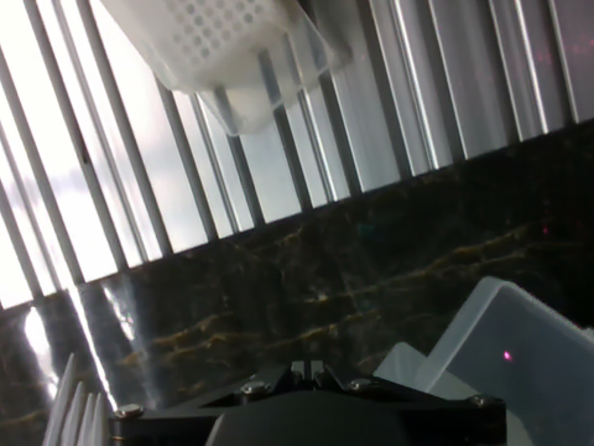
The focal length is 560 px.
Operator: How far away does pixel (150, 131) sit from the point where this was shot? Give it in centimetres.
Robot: approximately 43.6 centimetres
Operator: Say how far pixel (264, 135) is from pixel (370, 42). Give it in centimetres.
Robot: approximately 10.3 centimetres
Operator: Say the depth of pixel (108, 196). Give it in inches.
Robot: approximately 17.8 inches
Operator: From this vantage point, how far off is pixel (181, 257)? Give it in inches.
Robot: approximately 17.8 inches
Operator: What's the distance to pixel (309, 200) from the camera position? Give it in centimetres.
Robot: approximately 43.0 centimetres
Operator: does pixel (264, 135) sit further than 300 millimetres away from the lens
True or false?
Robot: true
